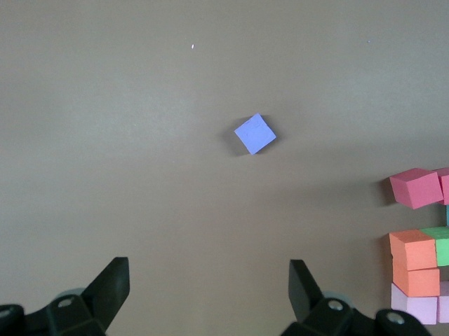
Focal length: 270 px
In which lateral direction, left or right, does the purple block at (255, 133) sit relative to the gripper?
I'm going with right.

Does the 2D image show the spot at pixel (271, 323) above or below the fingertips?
In the 2D image, the spot at pixel (271, 323) is below the fingertips.

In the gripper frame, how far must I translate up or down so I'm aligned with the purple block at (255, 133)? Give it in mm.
Nudge it 103 millimeters up.

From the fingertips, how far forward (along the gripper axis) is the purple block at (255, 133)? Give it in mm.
It's 375 millimeters.

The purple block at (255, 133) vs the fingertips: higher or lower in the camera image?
The purple block at (255, 133) is higher in the camera image.

